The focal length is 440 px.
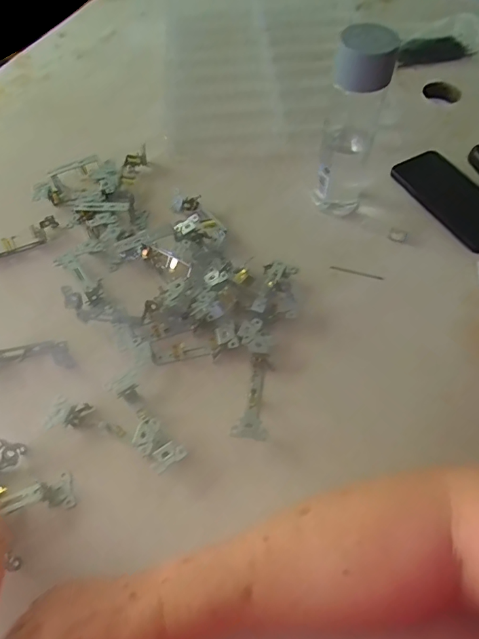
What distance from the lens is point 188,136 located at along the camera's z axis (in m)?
0.638

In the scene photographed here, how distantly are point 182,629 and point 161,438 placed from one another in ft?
0.514

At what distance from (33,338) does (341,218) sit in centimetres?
38.6

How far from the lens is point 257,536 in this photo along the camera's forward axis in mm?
329

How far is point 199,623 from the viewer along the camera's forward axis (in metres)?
0.299

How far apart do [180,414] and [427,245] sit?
346 millimetres

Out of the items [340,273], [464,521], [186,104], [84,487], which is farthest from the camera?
[186,104]

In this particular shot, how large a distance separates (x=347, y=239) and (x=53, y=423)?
0.380 meters

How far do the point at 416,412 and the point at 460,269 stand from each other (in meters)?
0.186

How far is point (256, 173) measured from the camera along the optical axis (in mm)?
579

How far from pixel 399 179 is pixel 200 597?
1.740ft

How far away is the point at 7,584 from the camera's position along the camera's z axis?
35.5cm

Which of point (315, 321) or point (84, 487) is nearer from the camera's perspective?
point (84, 487)

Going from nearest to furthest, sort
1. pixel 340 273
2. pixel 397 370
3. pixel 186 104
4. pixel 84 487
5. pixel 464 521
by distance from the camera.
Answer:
pixel 464 521, pixel 84 487, pixel 397 370, pixel 340 273, pixel 186 104

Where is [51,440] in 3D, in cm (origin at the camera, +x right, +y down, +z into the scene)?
(-18.1, 11.6, 42.3)

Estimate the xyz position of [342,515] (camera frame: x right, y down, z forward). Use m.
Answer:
(0.075, 0.141, 0.319)

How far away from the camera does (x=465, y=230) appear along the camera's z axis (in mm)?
602

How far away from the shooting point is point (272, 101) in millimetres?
663

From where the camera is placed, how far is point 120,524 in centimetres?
37.6

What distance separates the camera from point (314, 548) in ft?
1.017

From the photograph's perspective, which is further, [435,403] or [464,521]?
[435,403]

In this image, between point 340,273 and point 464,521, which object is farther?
point 340,273

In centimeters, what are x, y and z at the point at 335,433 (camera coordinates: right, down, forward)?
(8.9, 10.6, 41.0)
